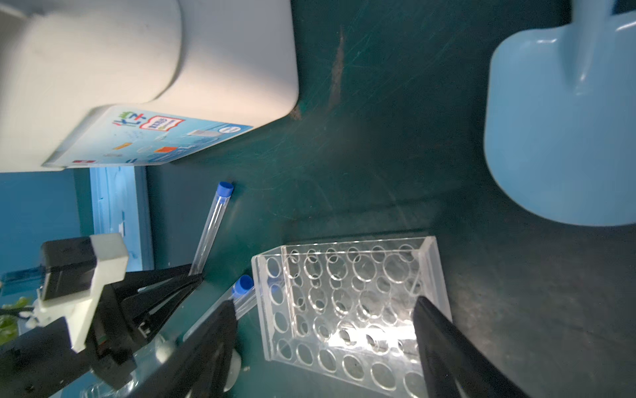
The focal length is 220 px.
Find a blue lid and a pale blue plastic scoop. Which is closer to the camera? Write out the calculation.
Blue lid: pixel (243, 284), depth ~ 22.9 cm
Pale blue plastic scoop: pixel (559, 138), depth ~ 10.6 cm
Depths: 10.6 < 22.9
Closer: pale blue plastic scoop
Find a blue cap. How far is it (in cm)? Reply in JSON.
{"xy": [224, 189], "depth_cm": 25.0}
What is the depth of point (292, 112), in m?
0.202
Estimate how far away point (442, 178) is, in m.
0.139
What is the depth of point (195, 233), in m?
0.298
